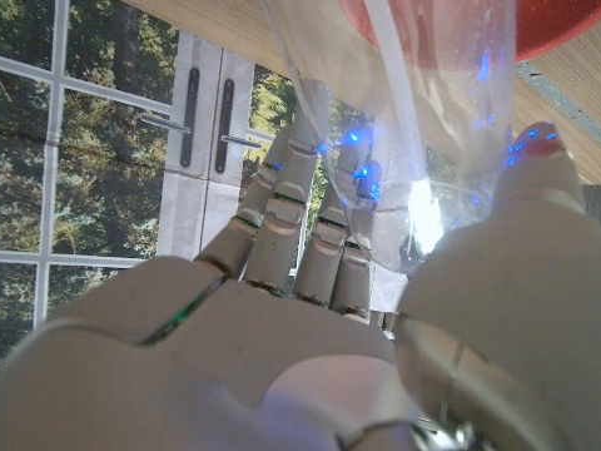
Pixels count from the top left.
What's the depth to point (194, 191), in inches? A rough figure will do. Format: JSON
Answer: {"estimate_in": 17}
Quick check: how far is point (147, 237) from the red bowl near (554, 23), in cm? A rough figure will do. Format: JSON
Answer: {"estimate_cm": 48}
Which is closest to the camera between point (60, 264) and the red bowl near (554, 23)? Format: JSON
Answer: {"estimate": "red bowl near (554, 23)"}
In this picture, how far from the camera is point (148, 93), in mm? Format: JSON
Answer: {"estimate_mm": 406}
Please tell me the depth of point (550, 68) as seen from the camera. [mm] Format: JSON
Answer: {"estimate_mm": 278}
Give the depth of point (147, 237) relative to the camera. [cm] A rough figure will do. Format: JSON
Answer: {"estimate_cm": 42}
